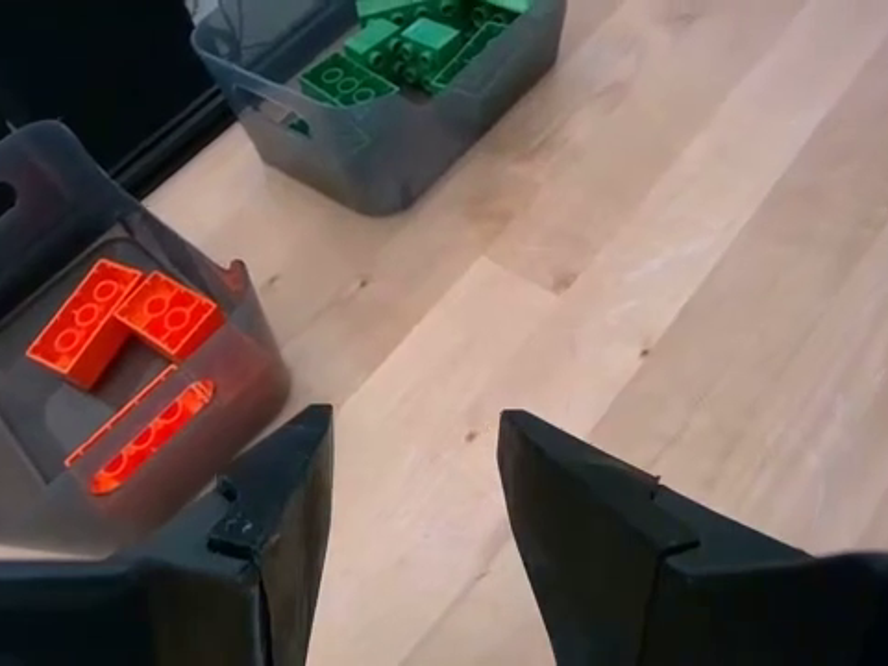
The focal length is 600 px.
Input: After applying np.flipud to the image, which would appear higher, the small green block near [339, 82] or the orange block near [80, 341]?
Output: the orange block
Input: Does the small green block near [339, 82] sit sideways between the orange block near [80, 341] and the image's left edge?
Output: no
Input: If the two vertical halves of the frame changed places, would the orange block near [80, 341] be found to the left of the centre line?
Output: no
